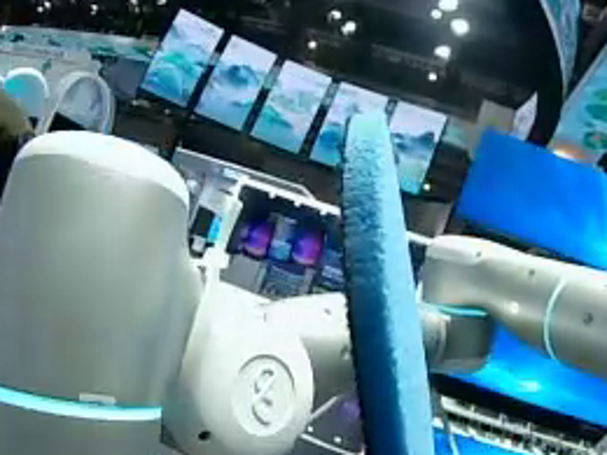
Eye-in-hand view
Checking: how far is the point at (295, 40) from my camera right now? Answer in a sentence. The range from the camera to the point at (295, 40) is 7.176 metres.
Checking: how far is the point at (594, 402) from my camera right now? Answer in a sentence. The range from the camera to the point at (594, 402) is 1.939 metres.
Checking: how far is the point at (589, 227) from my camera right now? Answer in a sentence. The range from the camera to the point at (589, 227) is 2.066 metres.
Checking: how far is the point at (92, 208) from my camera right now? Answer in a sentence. The range from the camera to the point at (92, 208) is 0.189 metres.
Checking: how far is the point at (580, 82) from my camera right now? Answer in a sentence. The range from the camera to the point at (580, 82) is 4.353 metres.
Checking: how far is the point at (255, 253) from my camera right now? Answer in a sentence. The range from the camera to the point at (255, 253) is 6.699 metres.
